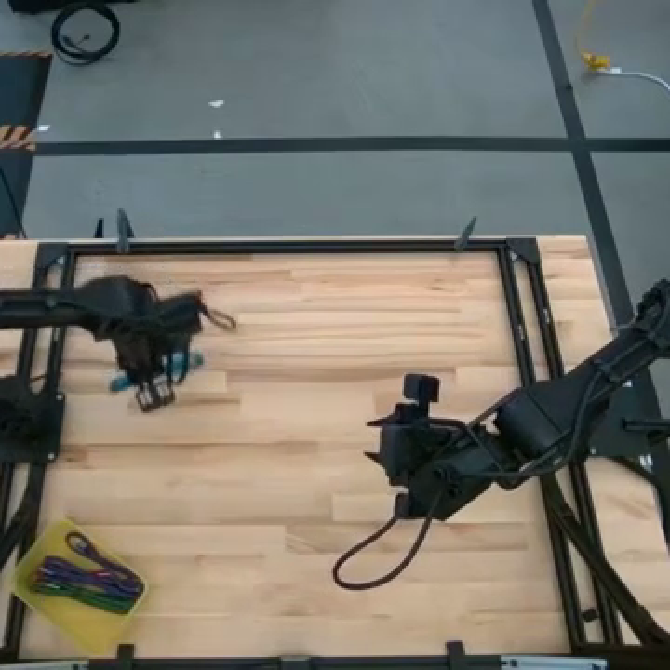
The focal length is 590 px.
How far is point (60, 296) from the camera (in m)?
0.740
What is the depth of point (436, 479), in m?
0.622
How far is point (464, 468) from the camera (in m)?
0.603
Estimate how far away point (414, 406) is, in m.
0.753
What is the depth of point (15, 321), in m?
0.711
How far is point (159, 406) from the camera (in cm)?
90.9
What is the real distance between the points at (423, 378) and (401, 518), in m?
0.175
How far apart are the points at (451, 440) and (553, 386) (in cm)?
13.3
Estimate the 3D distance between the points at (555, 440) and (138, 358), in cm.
57.4
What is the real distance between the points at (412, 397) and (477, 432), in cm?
11.2
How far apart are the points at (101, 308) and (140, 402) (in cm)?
20.2
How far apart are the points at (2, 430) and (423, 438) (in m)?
0.639
